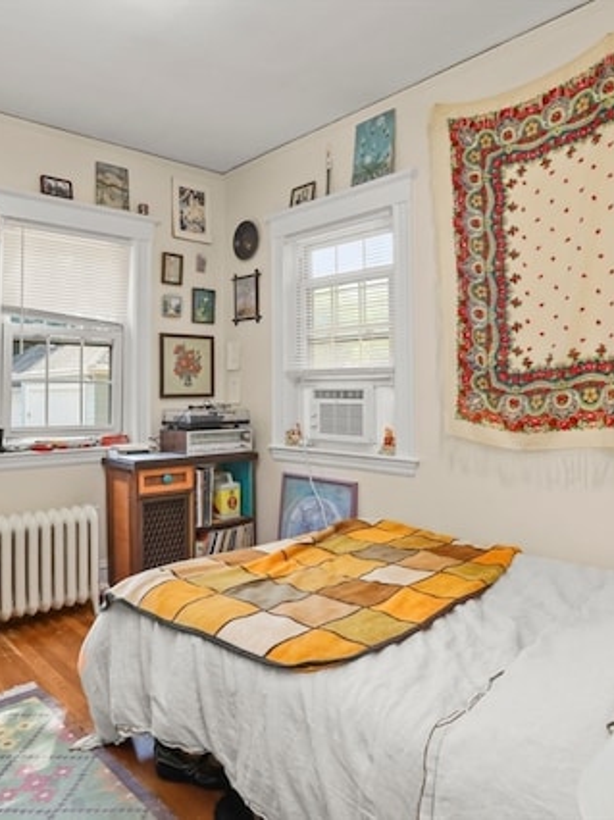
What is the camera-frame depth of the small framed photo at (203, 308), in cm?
393.9
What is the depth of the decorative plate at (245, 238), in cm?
382.8
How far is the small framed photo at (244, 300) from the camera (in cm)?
384.4
